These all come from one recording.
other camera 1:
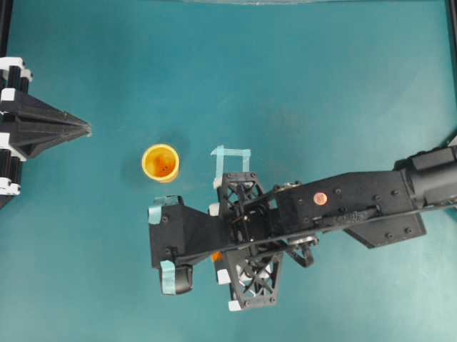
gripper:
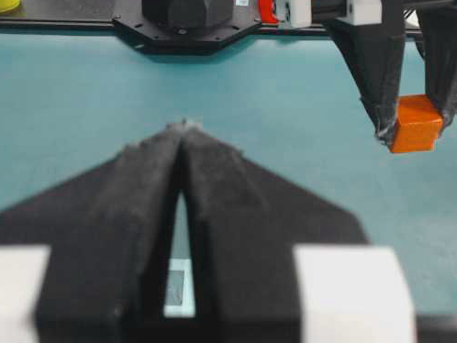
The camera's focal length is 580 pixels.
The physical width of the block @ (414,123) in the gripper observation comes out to 2.6 centimeters.
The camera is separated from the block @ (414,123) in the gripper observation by 31.7 centimeters.
